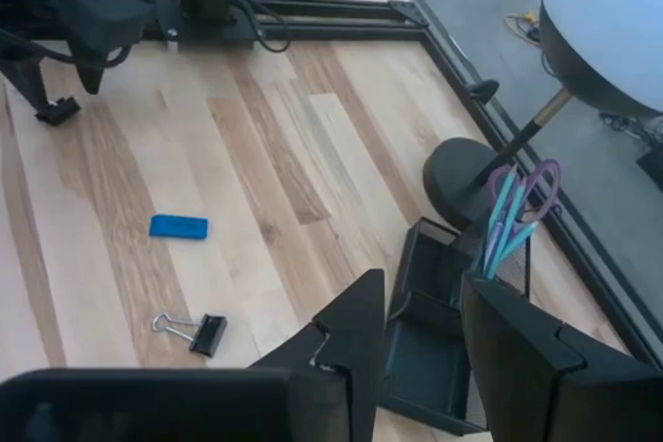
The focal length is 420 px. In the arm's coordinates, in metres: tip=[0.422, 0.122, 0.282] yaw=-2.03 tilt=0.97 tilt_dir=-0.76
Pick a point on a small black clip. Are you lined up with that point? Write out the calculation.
Small black clip: pixel (206, 340)
Where the gripper would land, going straight down: (255, 411)
Error right in the picture ≈ -0.049 m
Error up in the picture ≈ 0.053 m
Picture right, in the arm's axes = (cos(yaw), sin(yaw)) = (cos(-2.03), sin(-2.03)) = (-0.443, -0.896)
Picture up, in the arm's axes = (-sin(yaw), cos(yaw)) = (0.896, -0.443)
Move = error right × picture right + error up × picture up = -0.049 × (-0.443, -0.896) + 0.053 × (0.896, -0.443) = (0.069, 0.020) m
Goal = tip + move = (0.422, 0.122) + (0.069, 0.020) = (0.491, 0.142) m
Distance to move = √(0.069² + 0.020²) = 0.072 m
Lined up (within 0.02 m)? 0.072 ≥ 0.02, so no
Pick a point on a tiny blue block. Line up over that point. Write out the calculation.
Tiny blue block: pixel (169, 225)
Where the gripper would land, going straight down: (255, 411)
Error right in the picture ≈ -0.104 m
Error up in the picture ≈ 0.155 m
Picture right, in the arm's axes = (cos(yaw), sin(yaw)) = (cos(-2.03), sin(-2.03)) = (-0.443, -0.896)
Picture up, in the arm's axes = (-sin(yaw), cos(yaw)) = (0.896, -0.443)
Move = error right × picture right + error up × picture up = -0.104 × (-0.443, -0.896) + 0.155 × (0.896, -0.443) = (0.185, 0.025) m
Goal = tip + move = (0.422, 0.122) + (0.185, 0.025) = (0.607, 0.147) m
Distance to move = √(0.185² + 0.025²) = 0.187 m
Lined up to begin with (within 0.02 m)? 0.187 ≥ 0.02, so no
